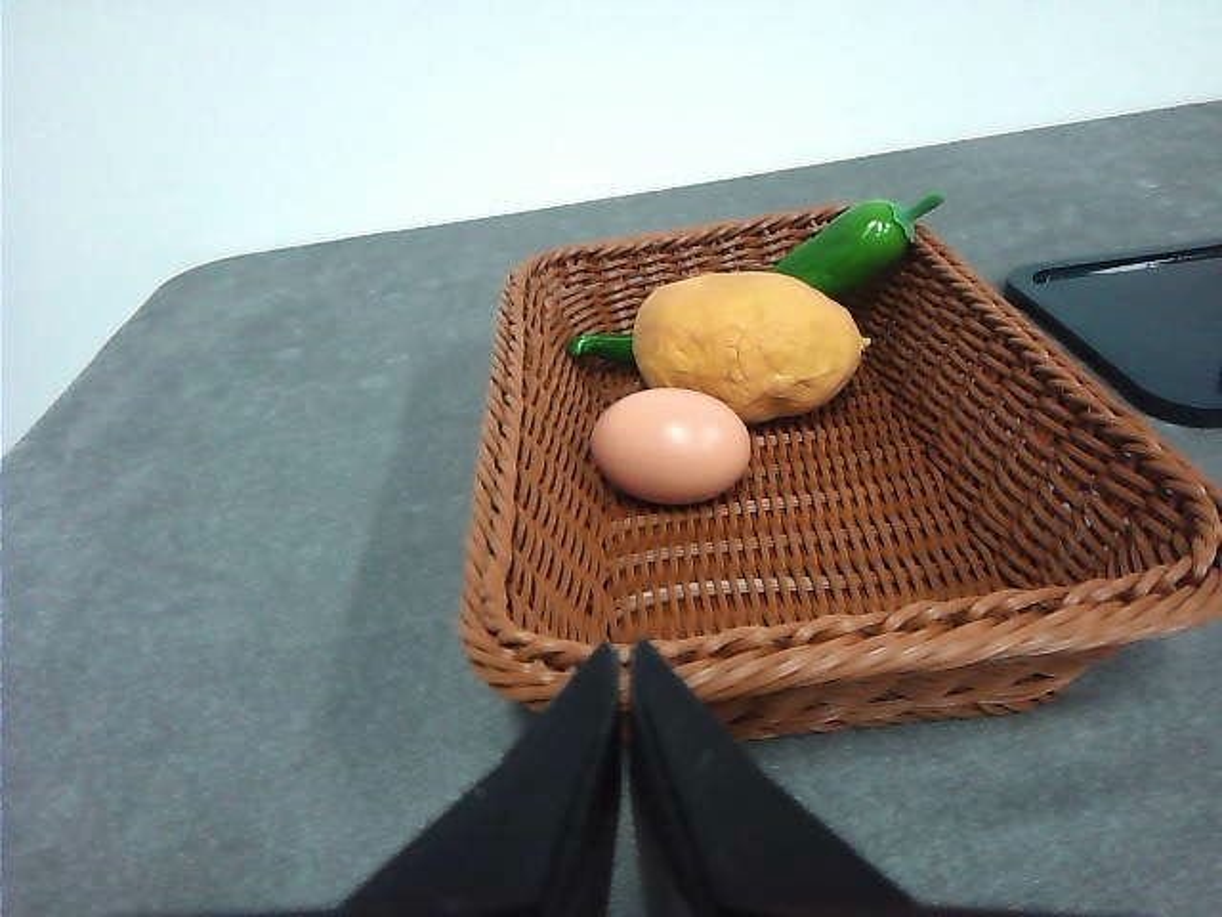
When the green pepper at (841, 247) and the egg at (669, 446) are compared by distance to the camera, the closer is the egg.
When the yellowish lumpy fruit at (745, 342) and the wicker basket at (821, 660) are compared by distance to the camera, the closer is the wicker basket.
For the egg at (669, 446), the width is 5.8 cm.
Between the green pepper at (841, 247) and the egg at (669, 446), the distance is 14.2 cm.
